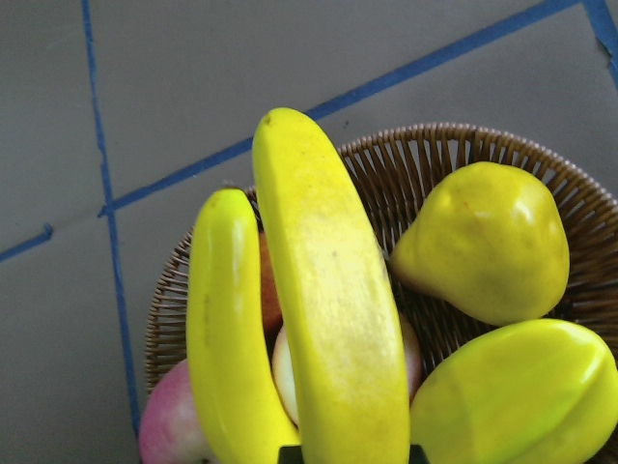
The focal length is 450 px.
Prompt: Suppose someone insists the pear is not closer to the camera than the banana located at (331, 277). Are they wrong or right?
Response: right

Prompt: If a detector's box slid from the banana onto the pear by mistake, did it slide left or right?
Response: right

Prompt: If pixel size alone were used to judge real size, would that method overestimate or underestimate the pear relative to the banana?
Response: underestimate

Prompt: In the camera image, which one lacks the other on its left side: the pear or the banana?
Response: the banana

